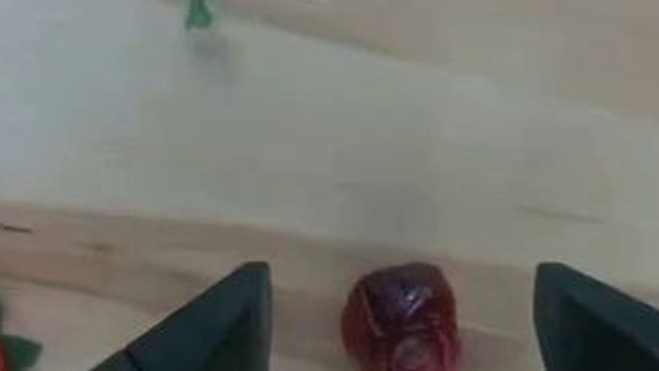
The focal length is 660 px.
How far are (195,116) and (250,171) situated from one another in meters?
0.013

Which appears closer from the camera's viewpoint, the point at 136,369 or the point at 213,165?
the point at 136,369

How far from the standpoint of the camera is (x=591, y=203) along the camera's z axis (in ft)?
0.382

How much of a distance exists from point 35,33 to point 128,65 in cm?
1.6

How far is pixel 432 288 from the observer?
0.385 feet

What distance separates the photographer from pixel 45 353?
4.93 inches

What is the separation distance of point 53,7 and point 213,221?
45 millimetres

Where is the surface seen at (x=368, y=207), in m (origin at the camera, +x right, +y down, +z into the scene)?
(0.007, 0.004, 0.118)

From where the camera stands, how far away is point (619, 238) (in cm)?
11.8

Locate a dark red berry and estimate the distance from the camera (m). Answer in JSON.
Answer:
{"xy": [402, 325], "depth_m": 0.115}

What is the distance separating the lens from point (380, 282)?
11.8 centimetres

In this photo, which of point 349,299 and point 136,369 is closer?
point 136,369

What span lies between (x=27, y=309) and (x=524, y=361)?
0.092m

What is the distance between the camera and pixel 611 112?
0.113 metres

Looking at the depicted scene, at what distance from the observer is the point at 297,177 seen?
117 millimetres

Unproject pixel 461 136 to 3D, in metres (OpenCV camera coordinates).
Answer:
(0.023, -0.008, 0.115)

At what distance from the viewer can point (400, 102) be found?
11.4 centimetres
